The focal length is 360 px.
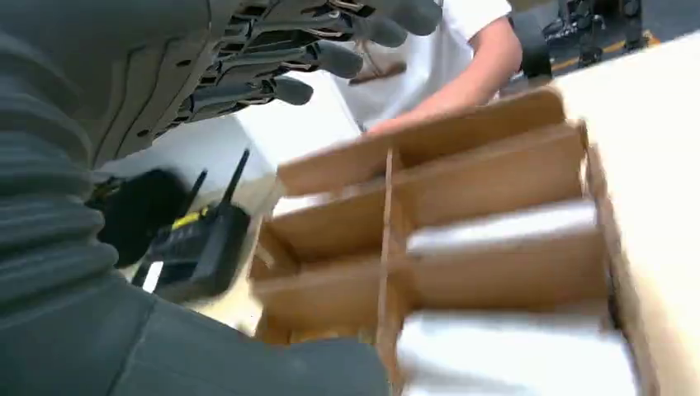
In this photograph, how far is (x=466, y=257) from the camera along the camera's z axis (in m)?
0.16

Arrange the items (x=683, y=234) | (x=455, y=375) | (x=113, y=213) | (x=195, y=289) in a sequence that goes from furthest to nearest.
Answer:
(x=113, y=213), (x=195, y=289), (x=683, y=234), (x=455, y=375)

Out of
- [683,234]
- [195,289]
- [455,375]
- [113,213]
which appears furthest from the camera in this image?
[113,213]

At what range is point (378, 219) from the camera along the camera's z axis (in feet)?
0.70

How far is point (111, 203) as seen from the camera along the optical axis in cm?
66.1

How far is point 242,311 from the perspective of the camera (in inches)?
15.02

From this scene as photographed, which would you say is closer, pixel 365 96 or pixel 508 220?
pixel 508 220

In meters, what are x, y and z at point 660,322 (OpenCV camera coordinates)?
(0.168, 0.065, 0.191)

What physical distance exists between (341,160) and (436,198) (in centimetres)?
6.6

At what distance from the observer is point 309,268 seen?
25.7 centimetres

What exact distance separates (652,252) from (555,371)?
5.69 inches

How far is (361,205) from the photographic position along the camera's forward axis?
209 millimetres

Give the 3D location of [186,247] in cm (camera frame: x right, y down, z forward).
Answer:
(-21.7, 6.3, 47.9)

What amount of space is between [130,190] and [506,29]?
748 mm

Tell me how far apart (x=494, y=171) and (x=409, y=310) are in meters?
0.08

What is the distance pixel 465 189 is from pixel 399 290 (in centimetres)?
6.2

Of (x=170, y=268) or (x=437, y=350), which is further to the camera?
(x=170, y=268)

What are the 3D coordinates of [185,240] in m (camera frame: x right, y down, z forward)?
(-0.224, 0.055, 0.492)

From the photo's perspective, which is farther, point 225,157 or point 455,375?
point 225,157

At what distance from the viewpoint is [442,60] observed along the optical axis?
735 millimetres

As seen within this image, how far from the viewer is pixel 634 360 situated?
128 mm

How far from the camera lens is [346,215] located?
0.22 m
